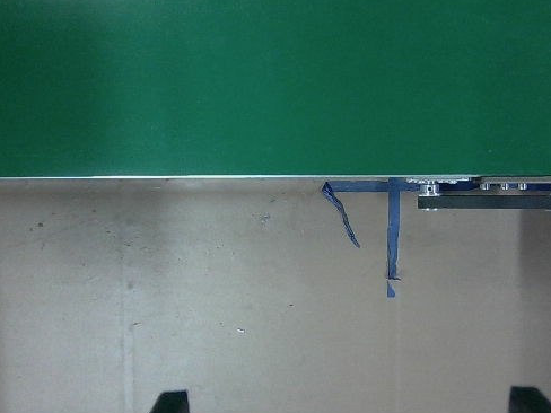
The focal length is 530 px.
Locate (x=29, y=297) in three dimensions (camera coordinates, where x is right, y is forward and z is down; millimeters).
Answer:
(-232, 511, 86)

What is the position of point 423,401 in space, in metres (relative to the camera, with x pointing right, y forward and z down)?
(0.137, 0.476, 0.180)

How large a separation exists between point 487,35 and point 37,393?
511mm

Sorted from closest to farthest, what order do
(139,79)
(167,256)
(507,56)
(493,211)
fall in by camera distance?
1. (507,56)
2. (139,79)
3. (493,211)
4. (167,256)

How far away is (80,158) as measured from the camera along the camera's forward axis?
0.426 meters

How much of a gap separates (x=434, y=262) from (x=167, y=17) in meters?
0.307

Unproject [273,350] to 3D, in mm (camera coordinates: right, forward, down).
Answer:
(-1, 489, 134)

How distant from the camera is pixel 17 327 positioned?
20.23 inches

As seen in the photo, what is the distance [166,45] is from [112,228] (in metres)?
0.181

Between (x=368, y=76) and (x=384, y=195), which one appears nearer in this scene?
(x=368, y=76)

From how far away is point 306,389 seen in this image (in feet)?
1.598

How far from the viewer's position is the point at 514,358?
0.466m

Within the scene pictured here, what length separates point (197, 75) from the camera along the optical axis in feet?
1.363

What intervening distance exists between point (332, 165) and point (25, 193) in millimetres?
297

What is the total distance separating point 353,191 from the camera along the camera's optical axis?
0.475 meters

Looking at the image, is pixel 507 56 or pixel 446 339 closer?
pixel 507 56

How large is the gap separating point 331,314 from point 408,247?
0.307ft

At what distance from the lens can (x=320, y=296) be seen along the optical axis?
0.483m

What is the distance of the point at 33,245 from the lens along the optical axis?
0.509m

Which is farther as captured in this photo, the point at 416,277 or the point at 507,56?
the point at 416,277

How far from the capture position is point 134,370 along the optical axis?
504 mm

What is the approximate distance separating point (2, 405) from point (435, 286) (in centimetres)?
42.8

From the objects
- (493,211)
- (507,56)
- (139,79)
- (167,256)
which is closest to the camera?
(507,56)
